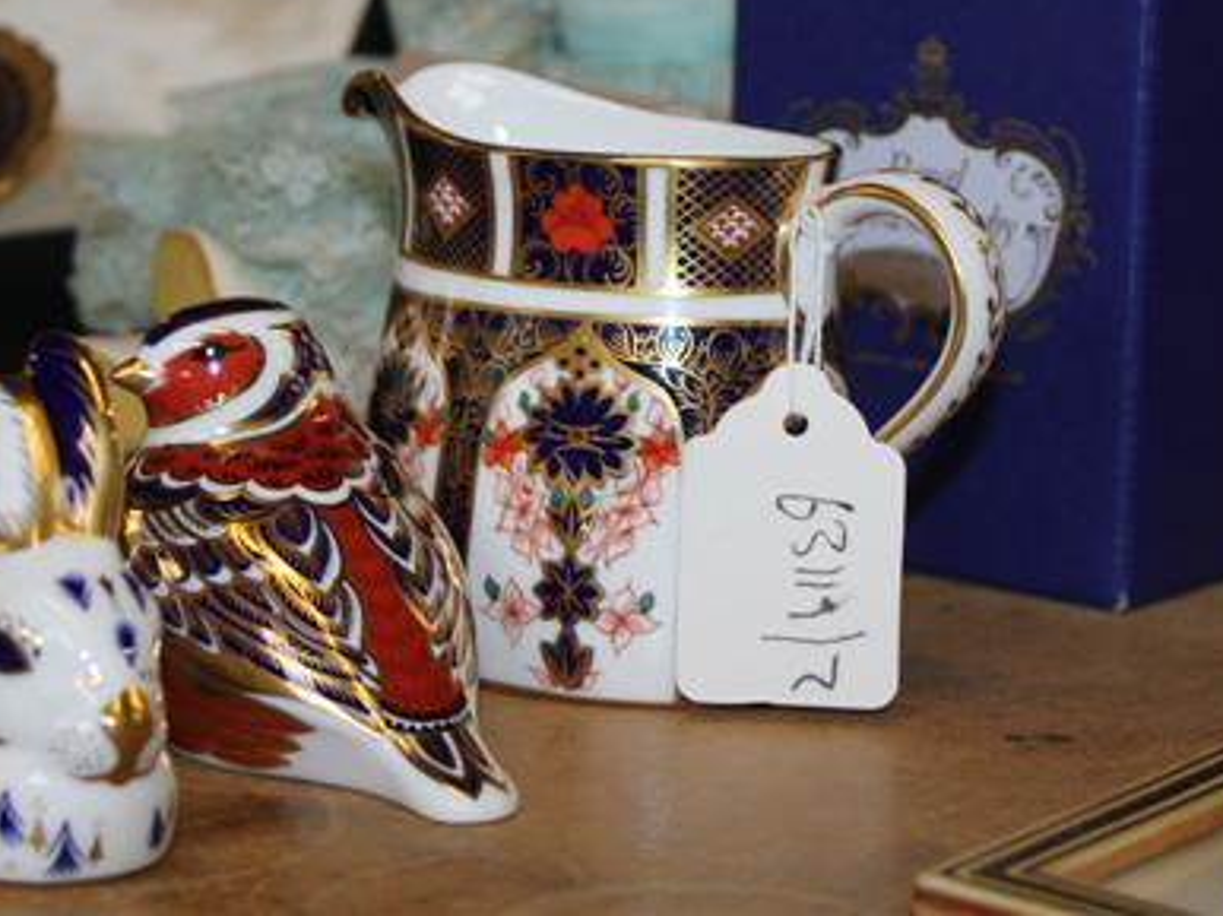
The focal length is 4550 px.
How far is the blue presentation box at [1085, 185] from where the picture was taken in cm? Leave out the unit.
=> 71.1
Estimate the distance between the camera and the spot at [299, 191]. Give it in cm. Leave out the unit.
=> 85.2
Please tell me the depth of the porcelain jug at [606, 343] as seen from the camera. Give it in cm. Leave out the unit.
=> 65.6
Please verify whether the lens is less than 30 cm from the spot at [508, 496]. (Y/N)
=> N
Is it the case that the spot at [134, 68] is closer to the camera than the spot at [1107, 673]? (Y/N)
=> N
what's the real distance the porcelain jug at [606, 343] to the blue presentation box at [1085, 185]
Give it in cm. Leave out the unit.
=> 9.8
